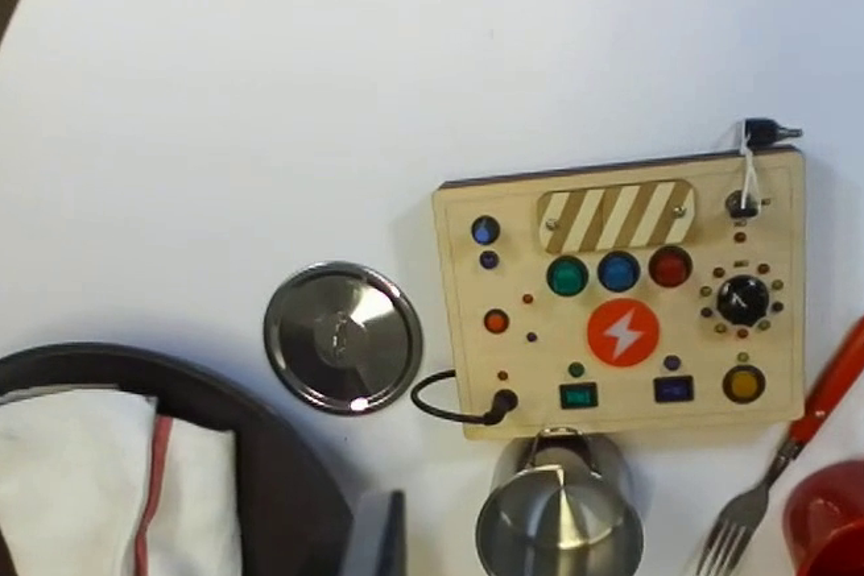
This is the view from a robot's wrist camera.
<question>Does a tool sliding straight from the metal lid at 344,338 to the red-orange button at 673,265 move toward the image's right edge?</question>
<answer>yes</answer>
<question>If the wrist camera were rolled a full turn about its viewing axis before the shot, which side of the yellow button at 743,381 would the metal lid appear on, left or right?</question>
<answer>left</answer>
